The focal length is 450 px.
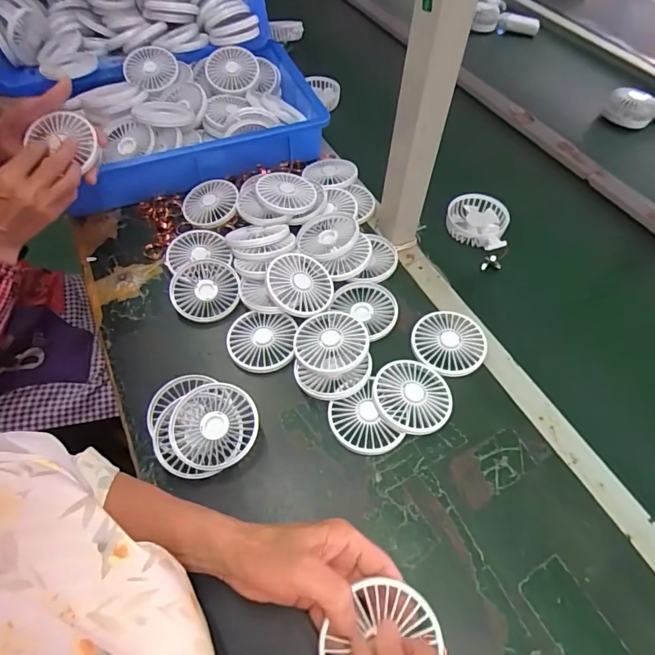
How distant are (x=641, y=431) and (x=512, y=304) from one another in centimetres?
31.8

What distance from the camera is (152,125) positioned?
65.3cm

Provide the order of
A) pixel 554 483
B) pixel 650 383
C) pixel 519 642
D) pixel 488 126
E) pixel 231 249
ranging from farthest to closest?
pixel 488 126 → pixel 650 383 → pixel 231 249 → pixel 554 483 → pixel 519 642

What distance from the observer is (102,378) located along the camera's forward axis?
0.680 m

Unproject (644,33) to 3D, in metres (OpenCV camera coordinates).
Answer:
(0.897, -0.832, 1.264)

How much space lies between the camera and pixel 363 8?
109.4 cm

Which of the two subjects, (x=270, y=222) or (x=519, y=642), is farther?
(x=270, y=222)

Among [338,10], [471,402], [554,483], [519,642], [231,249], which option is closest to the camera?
[519,642]

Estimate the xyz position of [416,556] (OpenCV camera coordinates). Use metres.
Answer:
(0.083, 0.214, 0.419)

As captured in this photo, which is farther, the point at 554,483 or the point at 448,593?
the point at 554,483

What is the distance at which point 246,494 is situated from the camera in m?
0.450

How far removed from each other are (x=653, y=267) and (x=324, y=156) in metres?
0.550

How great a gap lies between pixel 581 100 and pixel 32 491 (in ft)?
3.582

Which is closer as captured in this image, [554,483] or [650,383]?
[554,483]

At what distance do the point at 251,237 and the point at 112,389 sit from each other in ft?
1.070

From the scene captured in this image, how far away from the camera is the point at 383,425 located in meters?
0.478

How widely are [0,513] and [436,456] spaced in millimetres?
373

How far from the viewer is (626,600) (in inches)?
15.55

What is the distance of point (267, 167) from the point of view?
0.716 meters

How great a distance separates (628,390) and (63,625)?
884mm

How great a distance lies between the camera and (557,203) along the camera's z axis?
770 mm

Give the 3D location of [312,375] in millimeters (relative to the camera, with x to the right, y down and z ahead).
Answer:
(-18, 55, 507)

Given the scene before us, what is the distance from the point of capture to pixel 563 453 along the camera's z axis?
472 mm
